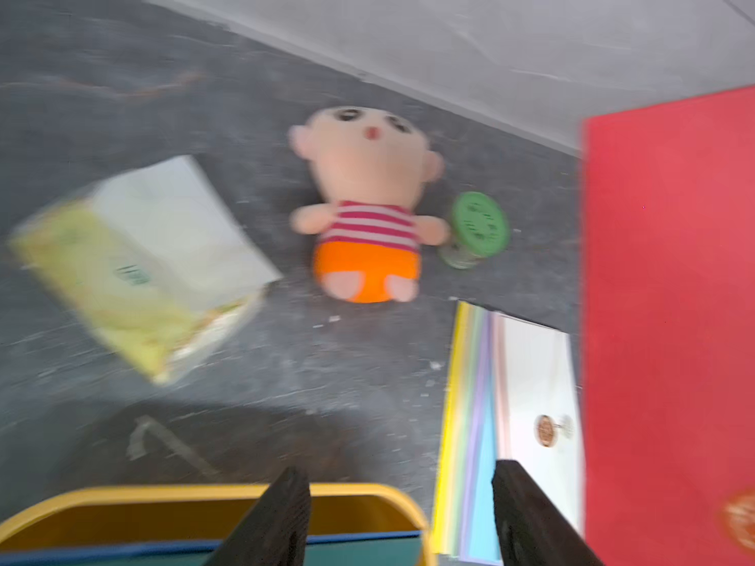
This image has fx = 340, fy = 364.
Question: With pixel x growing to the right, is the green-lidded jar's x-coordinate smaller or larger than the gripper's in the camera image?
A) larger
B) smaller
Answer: A

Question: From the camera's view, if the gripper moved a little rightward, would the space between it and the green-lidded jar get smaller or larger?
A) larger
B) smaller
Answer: B

